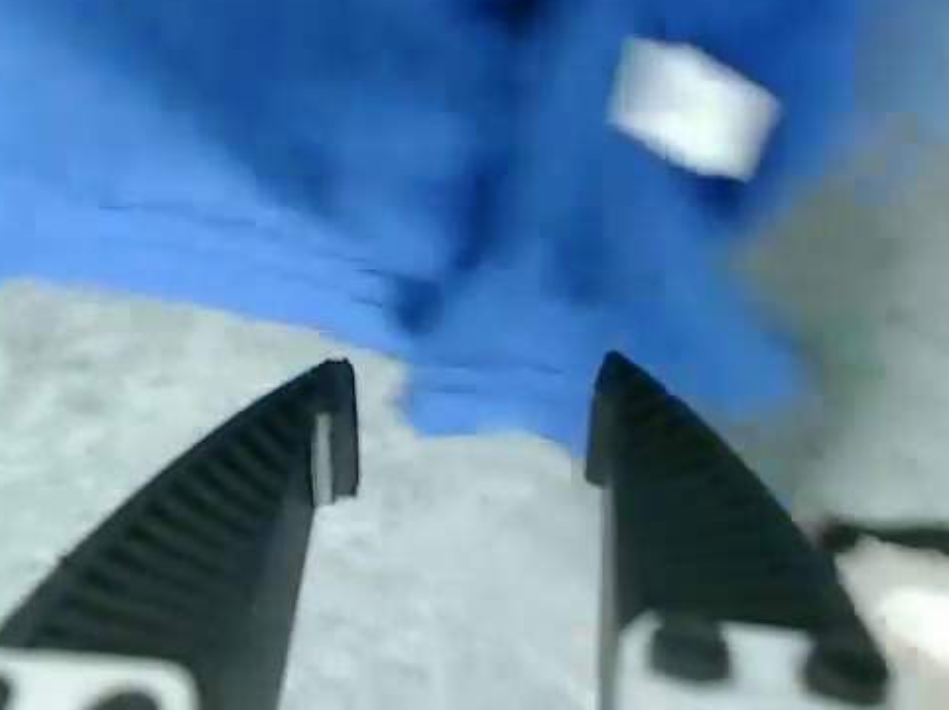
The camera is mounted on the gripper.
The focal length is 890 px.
[request] Grasp planning: width of the tag at pixel (690, 107)? I need it in centimetres. Use a full sentence.
[reply] To fit around the tag at pixel (690, 107), the fingers should spread 1.9 cm.
[request] Compute the depth of the tag at pixel (690, 107) in camera coordinates. I need it in centimetres. Use a full sentence.
[reply] The distance from the camera to the tag at pixel (690, 107) is 16.1 cm.
